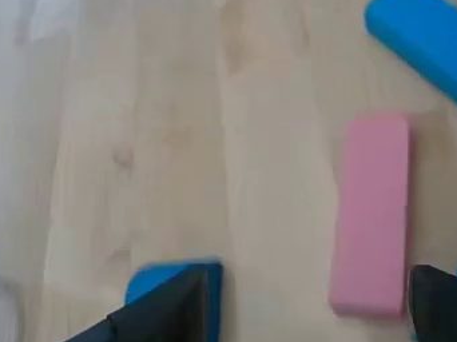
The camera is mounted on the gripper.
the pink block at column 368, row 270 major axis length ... 8cm
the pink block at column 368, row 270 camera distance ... 14cm
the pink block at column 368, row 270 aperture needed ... 2cm
